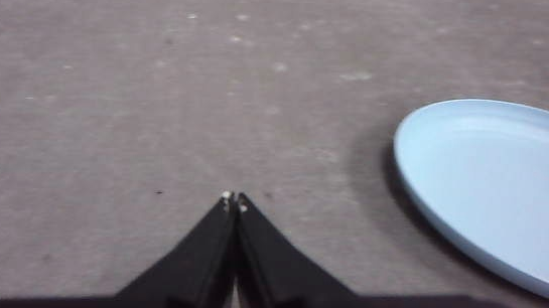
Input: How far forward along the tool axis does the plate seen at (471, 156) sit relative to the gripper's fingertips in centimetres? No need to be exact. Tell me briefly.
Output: The plate is 21 cm ahead.
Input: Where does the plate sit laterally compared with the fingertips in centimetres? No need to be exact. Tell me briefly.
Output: Estimate: 18 cm to the right.
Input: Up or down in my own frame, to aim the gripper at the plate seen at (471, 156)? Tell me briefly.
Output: It's down in the gripper's frame.
